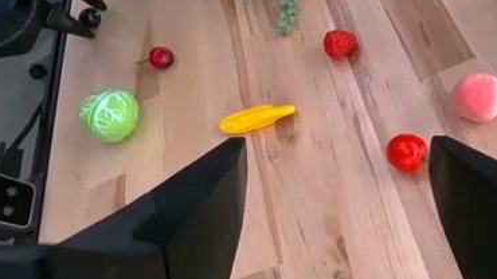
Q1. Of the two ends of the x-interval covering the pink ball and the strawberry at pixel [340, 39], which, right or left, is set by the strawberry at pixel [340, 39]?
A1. left

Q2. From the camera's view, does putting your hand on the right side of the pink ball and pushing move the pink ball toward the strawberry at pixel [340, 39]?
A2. yes

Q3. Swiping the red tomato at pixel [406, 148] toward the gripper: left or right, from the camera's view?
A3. left

